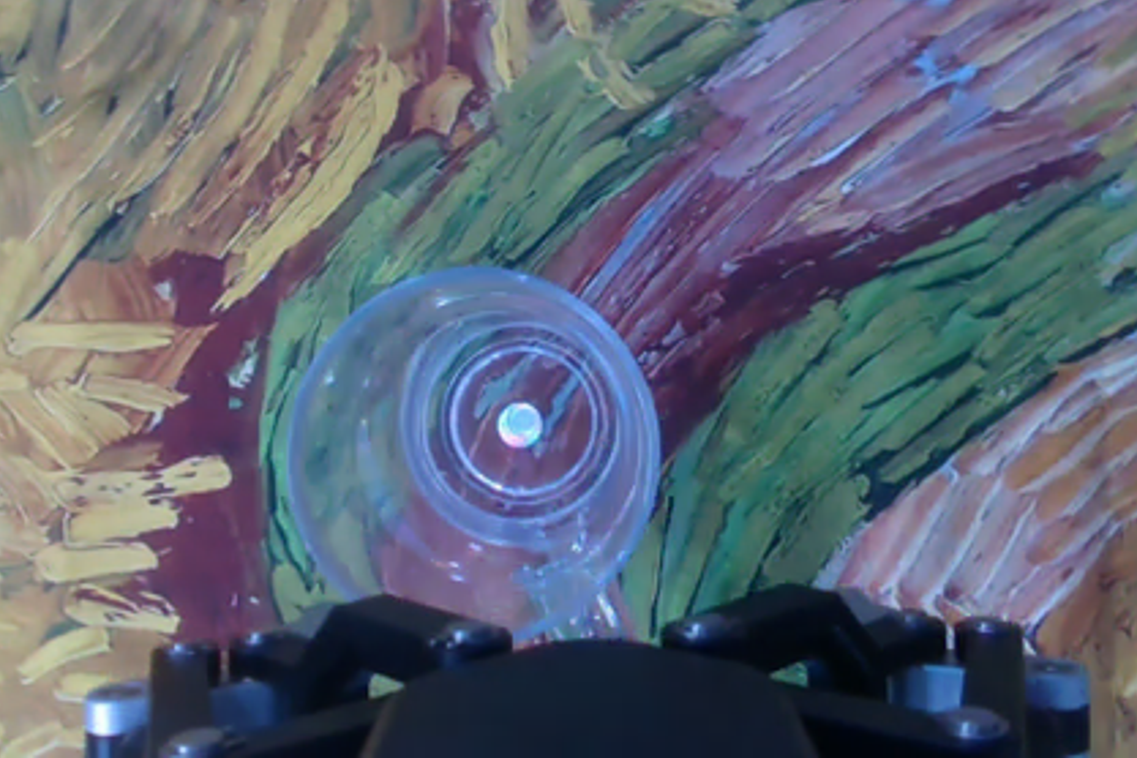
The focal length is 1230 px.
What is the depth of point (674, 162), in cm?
42.7
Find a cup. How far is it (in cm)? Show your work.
Location: (475, 445)
Opposite edges: (294, 407), (654, 482)
Apparent size = sqrt((654 - 294)**2 + (482 - 407)**2) = 368 px
Physical size ~ 12.5 cm
Distance from the camera = focal length * physical size / apparent size = 1230 * 12.5 / 368 = 41.8 cm
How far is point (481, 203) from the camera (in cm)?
42.9
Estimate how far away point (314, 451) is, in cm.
41.9
